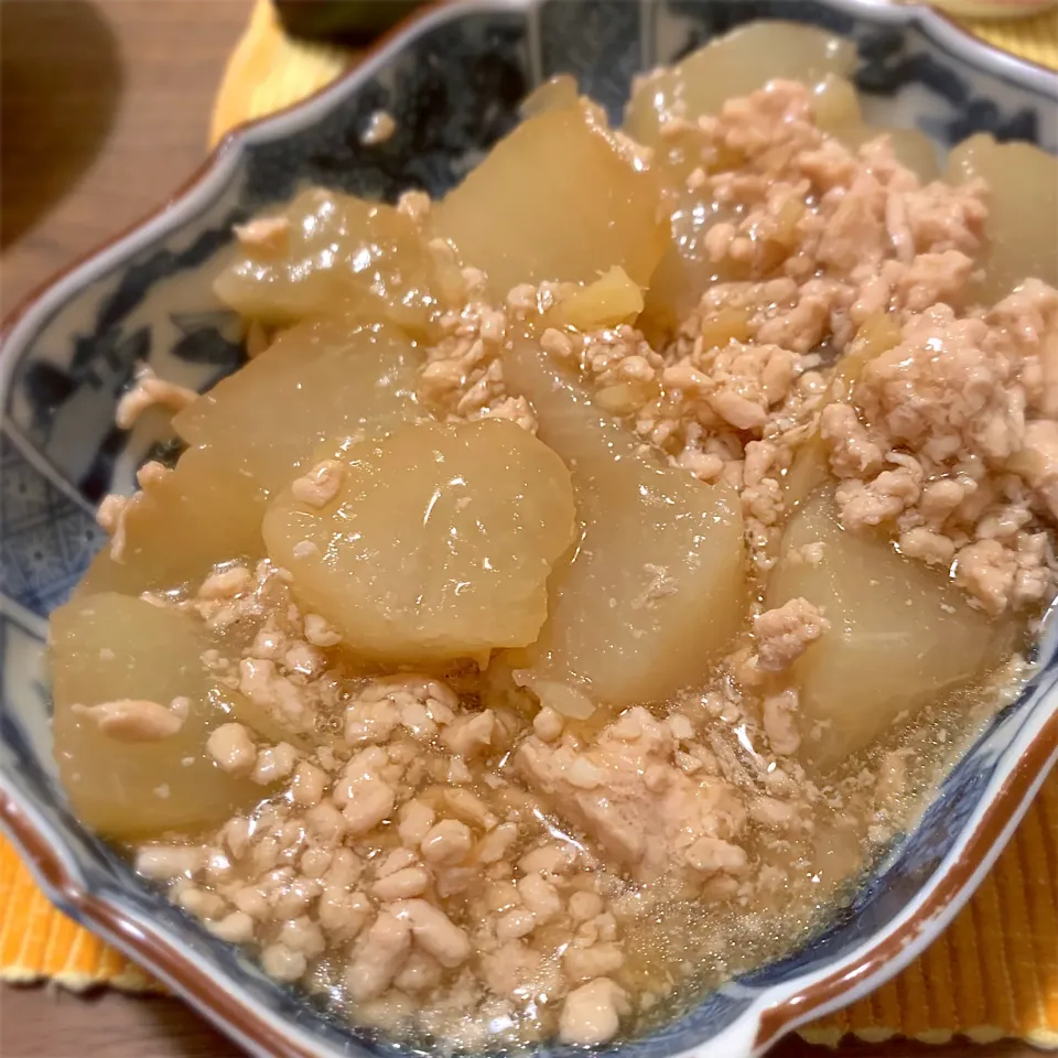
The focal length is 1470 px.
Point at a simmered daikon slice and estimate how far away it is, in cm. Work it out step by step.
Location: (629, 558)
Edge pixels: (533, 343), (662, 697)
Size in pixels = √((662 - 533)² + (697 - 343)²) = 377 px
True size ≈ 5.8 cm
Distance from the camera = focal length × true size / size in pixels = 1470 × 5.8 / 377 = 22.6 cm
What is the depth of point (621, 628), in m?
0.22
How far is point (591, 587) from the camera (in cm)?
22.6
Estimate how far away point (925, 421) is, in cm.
22.3
